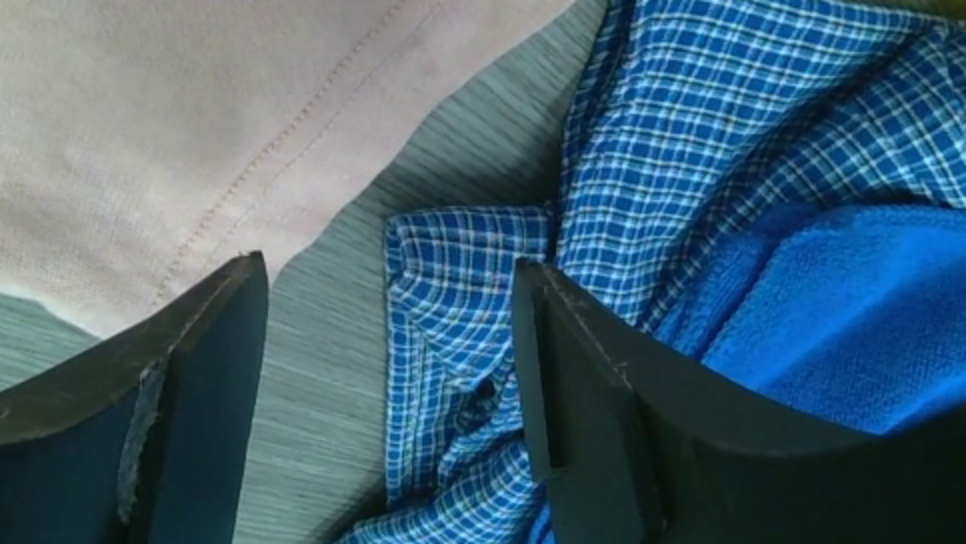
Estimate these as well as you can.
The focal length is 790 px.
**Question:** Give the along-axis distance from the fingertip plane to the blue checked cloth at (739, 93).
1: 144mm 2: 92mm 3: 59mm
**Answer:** 3

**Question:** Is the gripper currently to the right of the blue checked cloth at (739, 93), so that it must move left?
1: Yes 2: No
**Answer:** 2

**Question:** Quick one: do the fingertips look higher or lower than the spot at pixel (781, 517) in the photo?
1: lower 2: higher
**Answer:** 2

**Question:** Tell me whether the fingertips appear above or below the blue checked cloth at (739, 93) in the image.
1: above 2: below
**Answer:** 2

